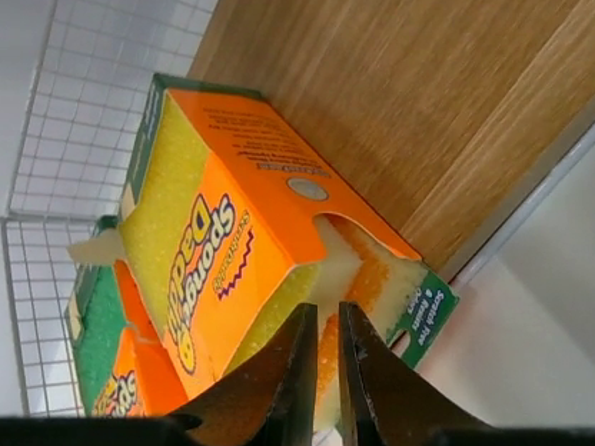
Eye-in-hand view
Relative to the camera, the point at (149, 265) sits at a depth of 218 mm.
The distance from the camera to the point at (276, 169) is 182 mm.
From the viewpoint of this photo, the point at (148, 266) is 219 mm away.
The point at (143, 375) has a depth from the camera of 205 mm.
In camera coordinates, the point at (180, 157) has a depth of 196 mm.
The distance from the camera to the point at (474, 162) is 151 mm.
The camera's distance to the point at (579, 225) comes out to 138 mm.
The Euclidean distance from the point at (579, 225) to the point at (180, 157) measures 128 mm.
